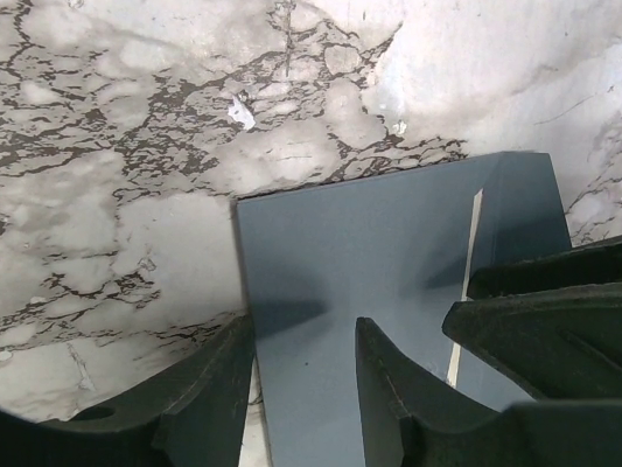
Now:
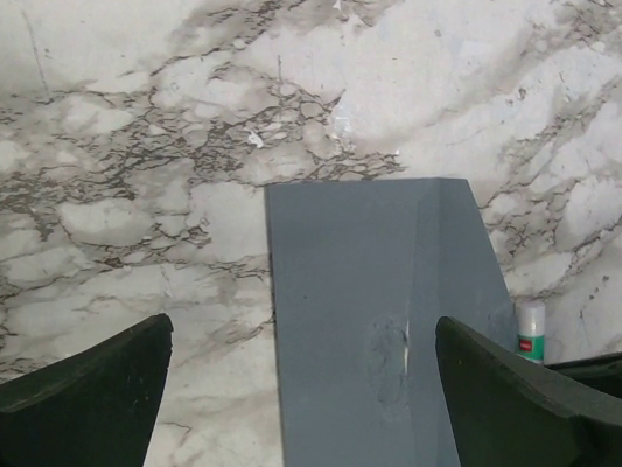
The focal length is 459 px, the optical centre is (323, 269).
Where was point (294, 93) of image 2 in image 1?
[315, 28]
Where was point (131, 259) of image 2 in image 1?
[9, 340]
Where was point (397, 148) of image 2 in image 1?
[467, 130]
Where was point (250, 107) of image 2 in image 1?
[233, 52]
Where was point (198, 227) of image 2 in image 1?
[137, 274]
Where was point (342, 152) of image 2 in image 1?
[385, 136]
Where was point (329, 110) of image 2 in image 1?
[372, 62]
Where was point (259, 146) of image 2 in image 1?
[248, 127]
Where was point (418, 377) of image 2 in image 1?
hidden
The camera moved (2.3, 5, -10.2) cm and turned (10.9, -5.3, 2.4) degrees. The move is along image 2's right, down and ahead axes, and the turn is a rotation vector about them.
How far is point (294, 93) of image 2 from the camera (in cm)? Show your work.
Same point in image 1: (315, 28)
Lens distortion: small
With the camera's turn undone = (315, 28) rotated by (-10.9, 5.3, -2.4) degrees = (349, 130)
Shift in x = 349 - 294 = 55 px
Pixels from centre = 349 - 323 = 26 px
Depth = (focal length · move right - pixels from centre · move ahead) / shift = (459 · 2.3 - 26 · (-10.2)) / 55 = (1055.7 - (-265.2)) / 55 = 1320.9 / 55 = 24.0 cm
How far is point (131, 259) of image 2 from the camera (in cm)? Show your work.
Same point in image 1: (9, 340)
Lens distortion: small
With the camera's turn undone = (9, 340) rotated by (-10.9, 5.3, -2.4) degrees = (59, 439)
Shift in y = 439 - 259 = 180 px
Pixels from centre = 439 - 269 = 170 px
Depth = (focal length · move down - pixels from centre · move ahead) / shift = (459 · 5 - 170 · (-10.2)) / 180 = (2295 - (-1734)) / 180 = 4029 / 180 = 22.4 cm
